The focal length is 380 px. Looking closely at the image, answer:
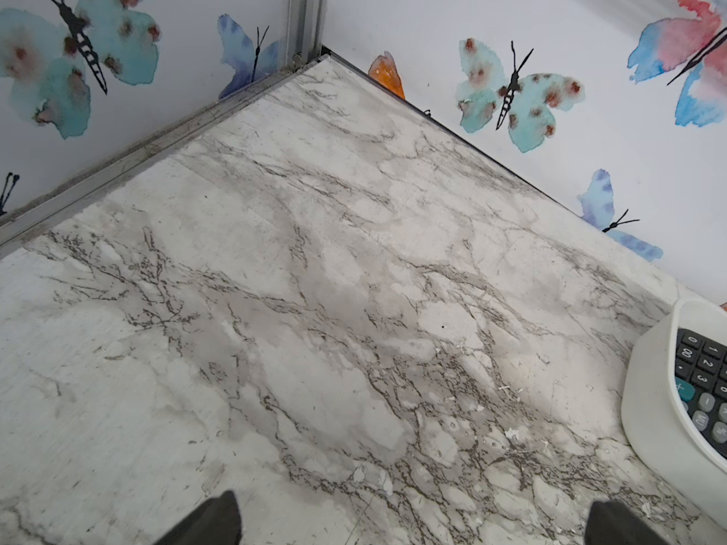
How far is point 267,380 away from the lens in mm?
250

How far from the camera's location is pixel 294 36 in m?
0.515

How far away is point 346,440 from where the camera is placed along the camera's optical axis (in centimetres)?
23.9

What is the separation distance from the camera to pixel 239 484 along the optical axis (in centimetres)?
21.4

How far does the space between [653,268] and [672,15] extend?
25.2 cm

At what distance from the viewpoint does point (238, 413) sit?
235 mm

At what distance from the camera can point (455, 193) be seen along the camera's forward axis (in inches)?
16.21

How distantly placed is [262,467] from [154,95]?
0.342m

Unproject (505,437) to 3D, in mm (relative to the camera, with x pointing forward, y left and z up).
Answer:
(262, -106, -116)

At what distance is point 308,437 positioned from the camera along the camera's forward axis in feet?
0.771

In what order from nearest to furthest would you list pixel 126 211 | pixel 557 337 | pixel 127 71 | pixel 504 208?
pixel 126 211
pixel 557 337
pixel 127 71
pixel 504 208

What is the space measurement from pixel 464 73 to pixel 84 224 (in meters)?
0.410

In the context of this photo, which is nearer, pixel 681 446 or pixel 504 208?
pixel 681 446

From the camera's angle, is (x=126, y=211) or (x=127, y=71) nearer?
(x=126, y=211)

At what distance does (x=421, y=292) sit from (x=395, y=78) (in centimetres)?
31.5

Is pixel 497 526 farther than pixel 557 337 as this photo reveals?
No

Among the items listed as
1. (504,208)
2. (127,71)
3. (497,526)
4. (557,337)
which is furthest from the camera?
(504,208)

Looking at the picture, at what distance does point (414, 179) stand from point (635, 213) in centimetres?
29.1

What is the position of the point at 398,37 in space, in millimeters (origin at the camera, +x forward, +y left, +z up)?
(482, -47, 267)

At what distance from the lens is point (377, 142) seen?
0.427 metres

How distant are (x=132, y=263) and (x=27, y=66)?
14.9cm

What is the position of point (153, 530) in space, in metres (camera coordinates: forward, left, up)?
(0.195, 0.104, -0.122)

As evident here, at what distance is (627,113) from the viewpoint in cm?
39.9
